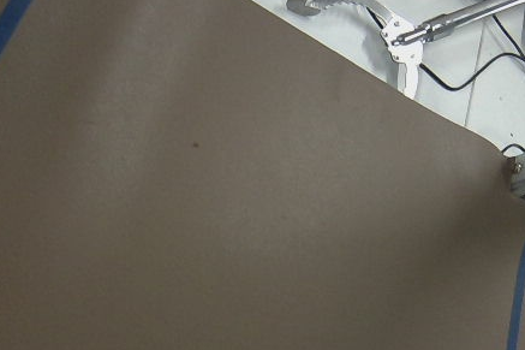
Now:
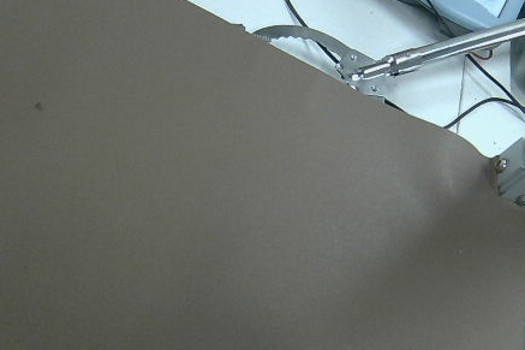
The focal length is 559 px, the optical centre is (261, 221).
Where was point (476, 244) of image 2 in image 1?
[490, 233]
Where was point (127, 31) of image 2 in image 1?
[248, 62]
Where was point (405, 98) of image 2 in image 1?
[433, 56]
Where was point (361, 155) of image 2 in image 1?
[416, 163]
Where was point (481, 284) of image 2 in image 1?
[490, 264]
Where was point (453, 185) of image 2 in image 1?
[479, 184]
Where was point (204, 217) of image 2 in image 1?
[313, 227]
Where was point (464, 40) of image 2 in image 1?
[491, 4]
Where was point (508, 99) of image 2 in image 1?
[518, 53]
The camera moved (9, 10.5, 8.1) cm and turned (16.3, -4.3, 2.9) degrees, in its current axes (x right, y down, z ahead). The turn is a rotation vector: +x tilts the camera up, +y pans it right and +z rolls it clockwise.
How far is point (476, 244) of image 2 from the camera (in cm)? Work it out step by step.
In image 1: (490, 233)
Lens distortion: small
Corrected for the turn = (490, 233) rotated by (-16.3, 4.3, -2.9) degrees = (558, 387)
Disparity in y = 387 − 244 = 143 px
Pixels from centre = 387 − 221 = 166 px
Depth = (focal length × move down − pixels from centre × move ahead) ÷ disparity = (559 × 10.5 − 166 × 8.1) ÷ 143 = (5869.5 − 1344.6) ÷ 143 = 4524.9 ÷ 143 = 31.6 cm
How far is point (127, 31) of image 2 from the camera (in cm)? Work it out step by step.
In image 1: (248, 62)
Lens distortion: small
Corrected for the turn = (248, 62) rotated by (-16.3, 4.3, -2.9) degrees = (286, 225)
Disparity in y = 225 − 31 = 194 px
Pixels from centre = 225 − 221 = 4 px
Depth = (focal length × move down − pixels from centre × move ahead) ÷ disparity = (559 × 10.5 − 4 × 8.1) ÷ 194 = (5869.5 − 32.4) ÷ 194 = 5837.1 ÷ 194 = 30.1 cm
